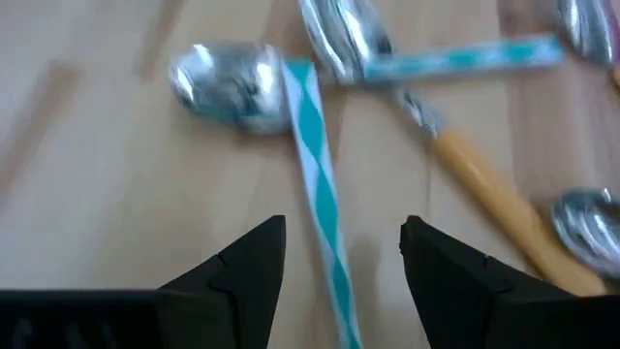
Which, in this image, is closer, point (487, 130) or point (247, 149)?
point (247, 149)

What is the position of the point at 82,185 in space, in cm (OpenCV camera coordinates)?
(-9.3, 0.4, 12.5)

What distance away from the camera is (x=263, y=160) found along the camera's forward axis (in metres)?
0.14

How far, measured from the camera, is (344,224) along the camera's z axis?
13.3cm

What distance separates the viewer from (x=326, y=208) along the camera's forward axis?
0.394 feet

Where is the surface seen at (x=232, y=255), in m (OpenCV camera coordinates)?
(-0.019, 0.019, 0.074)

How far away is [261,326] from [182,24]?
0.15 m

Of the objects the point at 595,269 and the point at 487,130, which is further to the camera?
the point at 487,130

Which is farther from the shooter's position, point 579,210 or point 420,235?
point 579,210

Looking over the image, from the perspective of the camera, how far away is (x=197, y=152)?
0.14 m

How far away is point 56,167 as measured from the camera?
12.7 cm

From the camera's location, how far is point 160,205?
0.13 metres

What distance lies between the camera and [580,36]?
18.6cm

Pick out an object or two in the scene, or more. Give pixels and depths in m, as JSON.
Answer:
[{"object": "patterned spoon", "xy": [315, 174], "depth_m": 0.123}]

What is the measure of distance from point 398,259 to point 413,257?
0.120ft

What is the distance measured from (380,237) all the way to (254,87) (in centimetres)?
8.2

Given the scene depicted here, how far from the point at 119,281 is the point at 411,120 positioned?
0.14 m

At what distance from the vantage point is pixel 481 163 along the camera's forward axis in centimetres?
14.6
